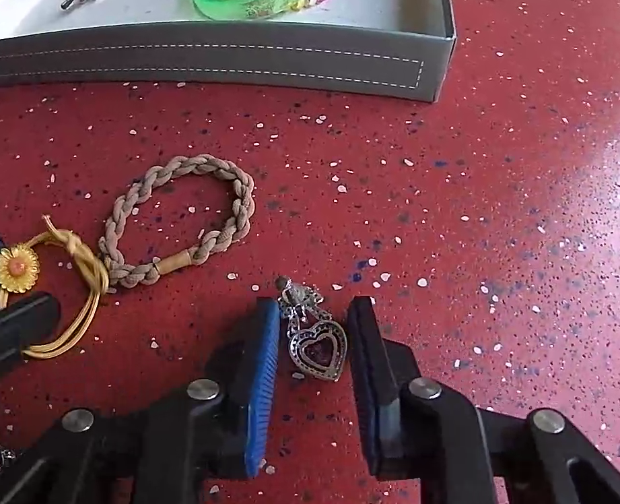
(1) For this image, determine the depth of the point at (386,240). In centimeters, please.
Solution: 14.5 cm.
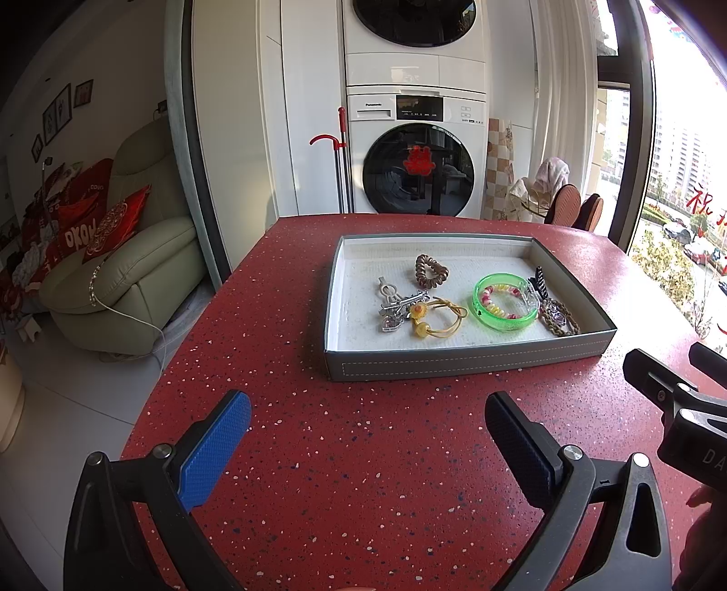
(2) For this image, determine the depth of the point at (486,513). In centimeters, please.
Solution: 13.3 cm.
